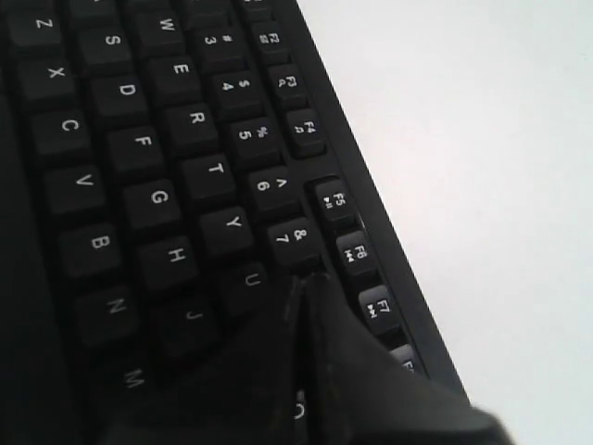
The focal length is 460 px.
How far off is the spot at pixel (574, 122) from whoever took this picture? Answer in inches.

~9.5 inches

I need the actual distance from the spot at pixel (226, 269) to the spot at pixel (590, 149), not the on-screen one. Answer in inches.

~8.1 inches

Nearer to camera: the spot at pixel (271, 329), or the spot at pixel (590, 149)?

The spot at pixel (271, 329)

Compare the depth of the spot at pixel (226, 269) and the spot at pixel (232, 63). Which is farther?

The spot at pixel (232, 63)

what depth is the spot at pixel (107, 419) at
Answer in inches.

~4.6 inches

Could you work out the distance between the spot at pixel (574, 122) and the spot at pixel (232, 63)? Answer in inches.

~7.4 inches

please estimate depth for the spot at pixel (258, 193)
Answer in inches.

~5.8 inches

